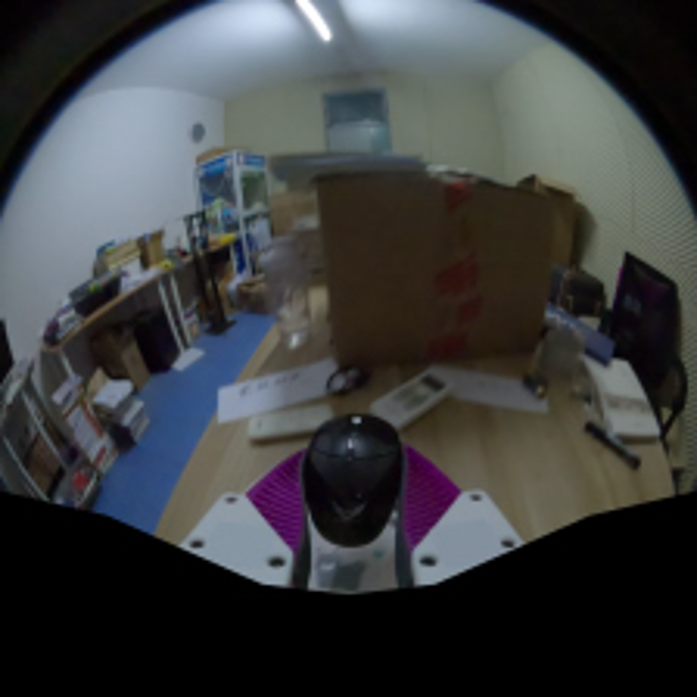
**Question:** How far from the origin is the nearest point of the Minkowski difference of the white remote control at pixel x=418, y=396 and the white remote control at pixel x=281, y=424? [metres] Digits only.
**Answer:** 0.057

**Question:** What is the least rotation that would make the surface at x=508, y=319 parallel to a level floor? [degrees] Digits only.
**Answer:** 88

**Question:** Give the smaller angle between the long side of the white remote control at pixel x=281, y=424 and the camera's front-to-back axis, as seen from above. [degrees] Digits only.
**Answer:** 80

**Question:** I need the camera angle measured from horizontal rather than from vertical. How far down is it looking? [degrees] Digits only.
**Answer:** 31

